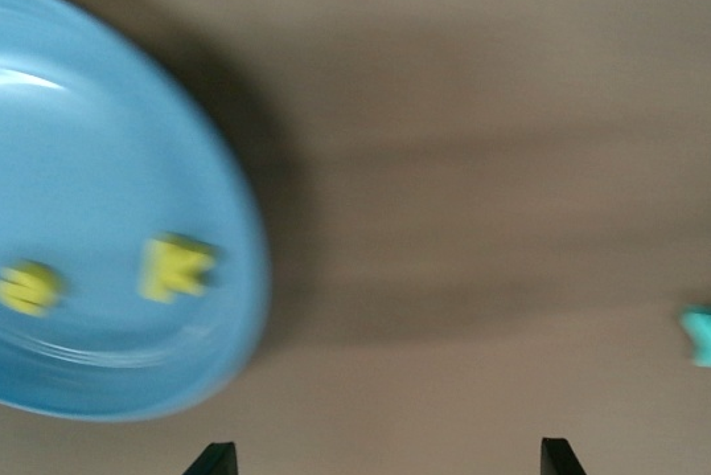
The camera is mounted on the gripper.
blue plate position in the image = (118, 146)
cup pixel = can't see any cup
